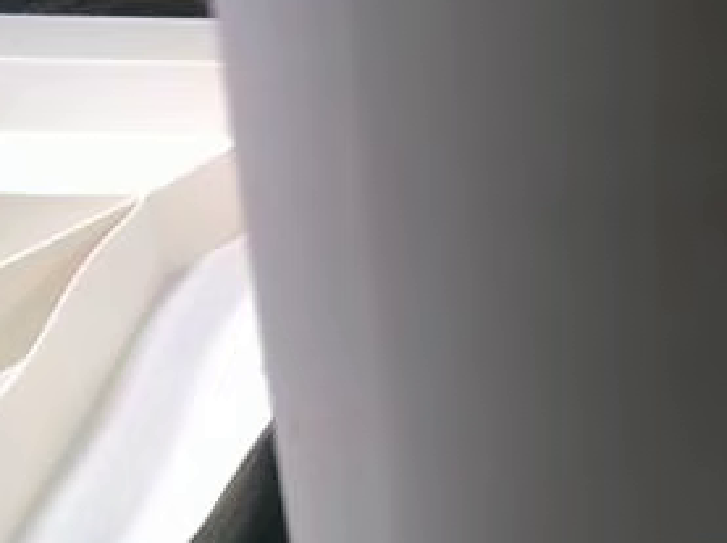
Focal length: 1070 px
(1) How far is point <518, 465> from me, looking through this camera?
A) 5 cm
B) 3 cm
Solution: A
(2) How far is point <258, 476> from me, looking through this camera?
A) 15 cm
B) 55 cm
C) 8 cm
D) 28 cm
Solution: C
(3) How far is point <431, 103> from me, looking through this camera?
A) 9 cm
B) 5 cm
Solution: B
(4) How far is point <507, 504> from me, looking through this camera?
A) 5 cm
B) 9 cm
Solution: A
(5) How far is point <363, 525> from me, looking through this camera?
A) 10 cm
B) 6 cm
Solution: B
